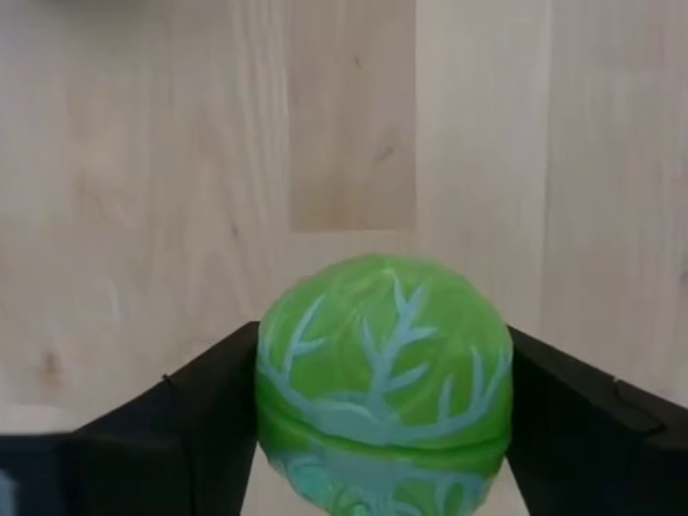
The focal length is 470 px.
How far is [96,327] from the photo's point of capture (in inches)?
7.91

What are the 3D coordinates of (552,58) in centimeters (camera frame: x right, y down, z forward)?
(7.3, -7.0, 16.6)

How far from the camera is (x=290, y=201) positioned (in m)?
0.183

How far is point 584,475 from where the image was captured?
0.068 metres

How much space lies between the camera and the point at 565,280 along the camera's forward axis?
0.578ft

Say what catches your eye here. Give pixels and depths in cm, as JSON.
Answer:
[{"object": "green ball", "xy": [383, 376], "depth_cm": 7.5}]

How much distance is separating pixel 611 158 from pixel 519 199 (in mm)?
34

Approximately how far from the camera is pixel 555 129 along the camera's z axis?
169 millimetres

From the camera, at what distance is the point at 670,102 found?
0.164m

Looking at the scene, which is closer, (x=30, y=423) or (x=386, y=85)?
(x=386, y=85)

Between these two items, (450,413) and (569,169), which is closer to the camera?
(450,413)

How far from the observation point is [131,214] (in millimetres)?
191

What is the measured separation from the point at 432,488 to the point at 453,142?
0.129m

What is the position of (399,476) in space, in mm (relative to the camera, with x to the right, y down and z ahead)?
(9, 36, 76)

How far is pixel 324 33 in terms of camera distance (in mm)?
173

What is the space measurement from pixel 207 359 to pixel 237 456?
0.017 m

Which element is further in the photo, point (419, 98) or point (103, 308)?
point (103, 308)

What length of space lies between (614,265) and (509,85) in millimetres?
76
